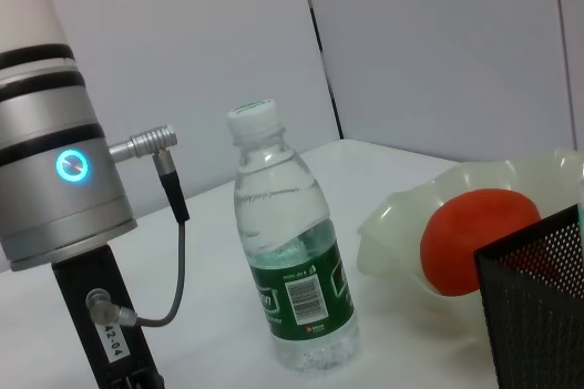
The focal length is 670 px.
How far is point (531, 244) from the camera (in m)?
0.32
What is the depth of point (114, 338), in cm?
28.4
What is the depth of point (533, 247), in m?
0.32
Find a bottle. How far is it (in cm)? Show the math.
Position in the image: (292, 260)
Edge pixels: (251, 103), (324, 369)
Span in pixels = sqrt((324 - 251)^2 + (369 - 103)^2) = 276 px
Actual span ≈ 17.8 cm
Distance from the camera = focal length * actual span / span in pixels = 670 * 17.8 / 276 = 43.2 cm
